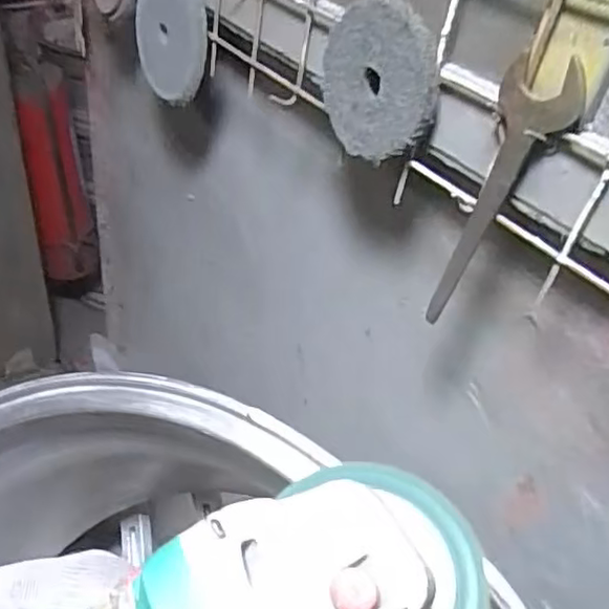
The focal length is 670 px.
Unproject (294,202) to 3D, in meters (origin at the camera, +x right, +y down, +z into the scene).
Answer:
(-0.014, -0.086, 0.591)

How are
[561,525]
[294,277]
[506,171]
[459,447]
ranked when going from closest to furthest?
1. [506,171]
2. [561,525]
3. [459,447]
4. [294,277]

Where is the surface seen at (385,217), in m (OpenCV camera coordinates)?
(0.054, -0.061, 0.510)

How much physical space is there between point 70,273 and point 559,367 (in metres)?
1.26

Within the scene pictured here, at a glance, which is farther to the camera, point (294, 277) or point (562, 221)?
point (294, 277)

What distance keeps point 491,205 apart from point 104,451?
0.27 meters

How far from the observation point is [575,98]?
32.1cm

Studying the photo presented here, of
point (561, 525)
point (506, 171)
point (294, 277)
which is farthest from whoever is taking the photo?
point (294, 277)

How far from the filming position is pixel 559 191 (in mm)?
354

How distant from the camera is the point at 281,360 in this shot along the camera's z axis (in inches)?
26.04

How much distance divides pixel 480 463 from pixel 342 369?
0.481 ft

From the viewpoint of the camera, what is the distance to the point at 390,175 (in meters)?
0.49

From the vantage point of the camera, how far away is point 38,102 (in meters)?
1.23

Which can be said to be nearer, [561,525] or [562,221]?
[562,221]

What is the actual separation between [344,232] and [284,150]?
0.09m

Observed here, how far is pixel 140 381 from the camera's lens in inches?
14.30

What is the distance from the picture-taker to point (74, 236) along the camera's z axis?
143.7 centimetres

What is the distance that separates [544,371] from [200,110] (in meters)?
0.41

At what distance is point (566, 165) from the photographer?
34.6 centimetres

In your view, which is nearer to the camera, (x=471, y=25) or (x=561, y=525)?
(x=471, y=25)

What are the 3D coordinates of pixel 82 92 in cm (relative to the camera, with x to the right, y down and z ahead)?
(-47.2, -44.1, 138.4)

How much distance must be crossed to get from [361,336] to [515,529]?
187 mm

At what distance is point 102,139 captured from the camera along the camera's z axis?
2.677ft
